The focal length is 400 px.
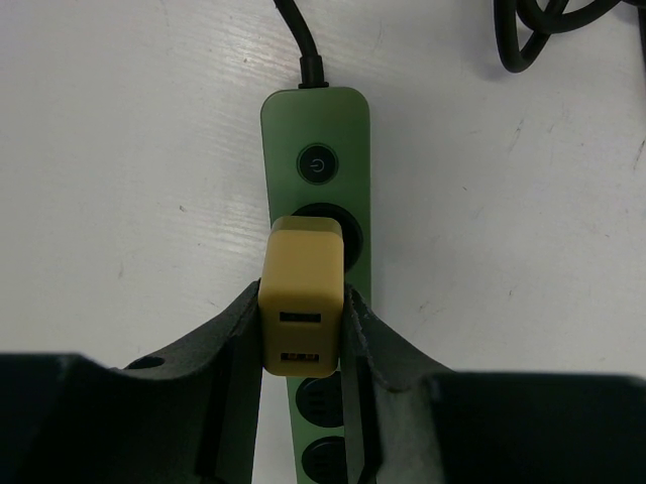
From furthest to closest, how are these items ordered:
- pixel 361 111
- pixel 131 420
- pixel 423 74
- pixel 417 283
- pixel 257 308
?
pixel 417 283
pixel 423 74
pixel 361 111
pixel 257 308
pixel 131 420

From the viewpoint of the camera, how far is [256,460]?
0.865ft

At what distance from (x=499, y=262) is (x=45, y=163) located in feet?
0.790

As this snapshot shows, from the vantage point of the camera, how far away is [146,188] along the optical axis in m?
0.199

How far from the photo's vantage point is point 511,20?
14.1 centimetres

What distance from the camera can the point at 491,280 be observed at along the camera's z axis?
21.9cm

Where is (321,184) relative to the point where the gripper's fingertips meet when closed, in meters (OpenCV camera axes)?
(0.006, -0.044, 0.021)

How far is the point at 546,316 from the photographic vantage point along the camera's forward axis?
8.94 inches

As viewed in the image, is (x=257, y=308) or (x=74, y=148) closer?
(x=257, y=308)

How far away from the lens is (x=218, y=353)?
81mm

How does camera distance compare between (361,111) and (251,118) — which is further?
(251,118)

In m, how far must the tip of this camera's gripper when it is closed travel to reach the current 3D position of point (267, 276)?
0.026

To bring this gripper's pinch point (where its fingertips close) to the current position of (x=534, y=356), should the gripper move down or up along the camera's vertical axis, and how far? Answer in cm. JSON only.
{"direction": "down", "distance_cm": 5.0}

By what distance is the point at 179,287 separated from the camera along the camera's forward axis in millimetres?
219

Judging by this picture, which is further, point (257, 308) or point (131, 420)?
point (257, 308)

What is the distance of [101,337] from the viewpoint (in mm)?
229

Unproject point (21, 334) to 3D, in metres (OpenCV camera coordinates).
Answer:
(-0.175, 0.052, 0.228)

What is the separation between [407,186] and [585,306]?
0.425 ft

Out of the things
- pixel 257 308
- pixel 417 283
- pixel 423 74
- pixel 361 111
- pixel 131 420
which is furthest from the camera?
pixel 417 283

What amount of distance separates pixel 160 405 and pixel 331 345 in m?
0.088

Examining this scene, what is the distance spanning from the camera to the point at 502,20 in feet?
0.464

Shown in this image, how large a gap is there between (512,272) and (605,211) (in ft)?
0.185

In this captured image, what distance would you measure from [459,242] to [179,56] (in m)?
0.166

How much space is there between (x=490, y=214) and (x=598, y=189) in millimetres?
56

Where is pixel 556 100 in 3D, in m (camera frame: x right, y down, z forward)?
(0.112, -0.069, 0.187)

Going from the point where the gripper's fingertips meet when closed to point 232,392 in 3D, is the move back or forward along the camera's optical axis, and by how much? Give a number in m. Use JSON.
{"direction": "back", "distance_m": 0.066}

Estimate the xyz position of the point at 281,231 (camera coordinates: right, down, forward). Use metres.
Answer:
(-0.015, -0.005, 0.143)
